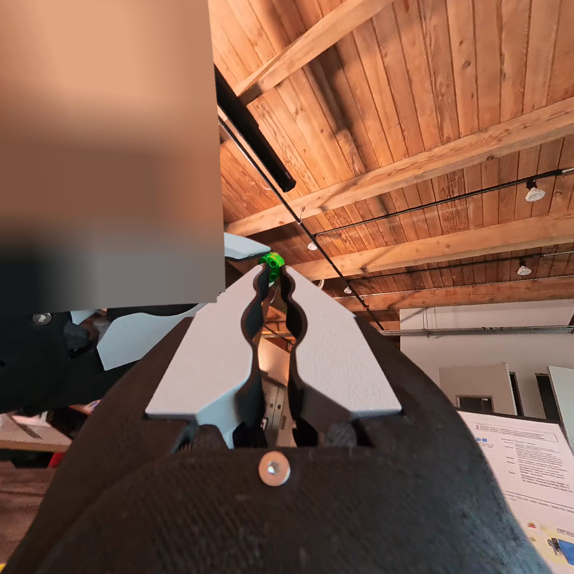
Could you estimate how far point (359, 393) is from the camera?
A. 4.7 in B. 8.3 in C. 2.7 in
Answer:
C. 2.7 in
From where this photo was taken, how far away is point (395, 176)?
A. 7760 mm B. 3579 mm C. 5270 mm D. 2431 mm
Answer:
D. 2431 mm
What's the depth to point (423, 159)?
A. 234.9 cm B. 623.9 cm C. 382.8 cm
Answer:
A. 234.9 cm
